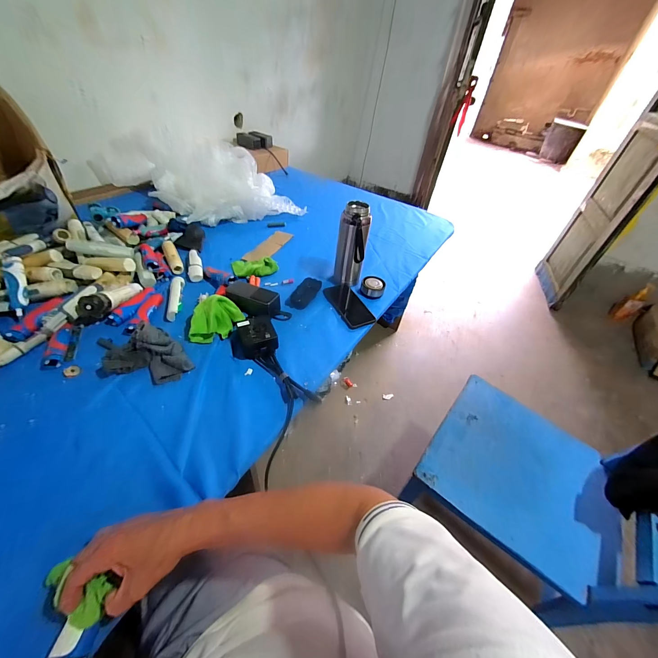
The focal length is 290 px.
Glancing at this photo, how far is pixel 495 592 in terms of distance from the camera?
20.4 cm

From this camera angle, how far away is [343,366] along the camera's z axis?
1344mm

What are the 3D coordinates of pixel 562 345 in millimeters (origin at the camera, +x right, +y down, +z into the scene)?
(1221, 86, 1504)

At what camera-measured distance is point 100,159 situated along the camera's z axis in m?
1.042

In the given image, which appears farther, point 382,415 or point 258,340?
point 382,415

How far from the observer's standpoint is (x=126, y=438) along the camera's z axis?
18.79 inches

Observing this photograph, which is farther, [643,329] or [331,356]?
[643,329]

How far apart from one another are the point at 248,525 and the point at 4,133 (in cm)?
123.4

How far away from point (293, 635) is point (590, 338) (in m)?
1.933

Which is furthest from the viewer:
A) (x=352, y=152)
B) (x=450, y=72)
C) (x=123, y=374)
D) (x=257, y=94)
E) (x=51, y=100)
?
(x=352, y=152)

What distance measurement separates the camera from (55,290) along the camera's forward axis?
2.108 feet

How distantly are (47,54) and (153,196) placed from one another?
0.463 m

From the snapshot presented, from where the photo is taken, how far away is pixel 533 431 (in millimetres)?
766

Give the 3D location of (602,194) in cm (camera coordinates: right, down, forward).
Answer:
(151.5, -74.4, 159.5)

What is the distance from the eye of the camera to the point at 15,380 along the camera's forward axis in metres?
0.519

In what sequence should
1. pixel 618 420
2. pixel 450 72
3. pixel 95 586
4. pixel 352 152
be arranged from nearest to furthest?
pixel 95 586
pixel 618 420
pixel 450 72
pixel 352 152

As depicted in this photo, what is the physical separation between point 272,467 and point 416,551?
87.6cm

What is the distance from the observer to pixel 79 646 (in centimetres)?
30.4

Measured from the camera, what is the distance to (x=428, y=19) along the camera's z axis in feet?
5.211

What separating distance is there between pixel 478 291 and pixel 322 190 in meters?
1.223

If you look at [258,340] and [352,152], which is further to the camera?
[352,152]

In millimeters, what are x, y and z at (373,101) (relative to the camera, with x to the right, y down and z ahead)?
(295, -1495, 1896)

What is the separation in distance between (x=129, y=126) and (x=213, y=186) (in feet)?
1.458
